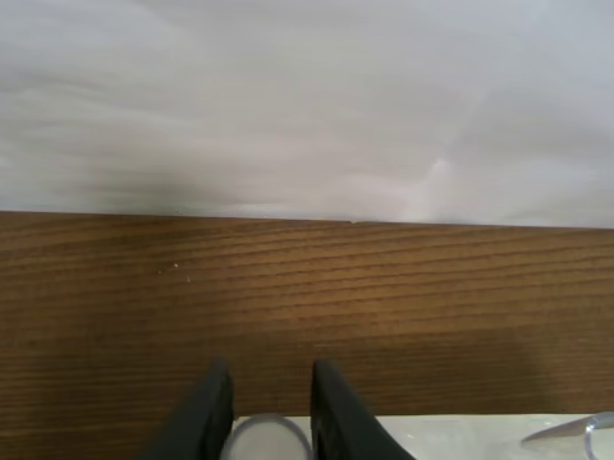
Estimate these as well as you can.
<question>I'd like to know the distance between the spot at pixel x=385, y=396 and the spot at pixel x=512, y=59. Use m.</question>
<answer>0.174 meters</answer>
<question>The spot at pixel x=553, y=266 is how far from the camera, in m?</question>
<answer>0.297 meters</answer>
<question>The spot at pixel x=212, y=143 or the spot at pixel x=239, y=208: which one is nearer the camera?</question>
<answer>the spot at pixel x=212, y=143</answer>
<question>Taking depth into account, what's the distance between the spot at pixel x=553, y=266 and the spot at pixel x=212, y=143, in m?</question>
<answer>0.241 meters</answer>
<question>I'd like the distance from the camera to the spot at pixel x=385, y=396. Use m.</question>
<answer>0.213 meters</answer>
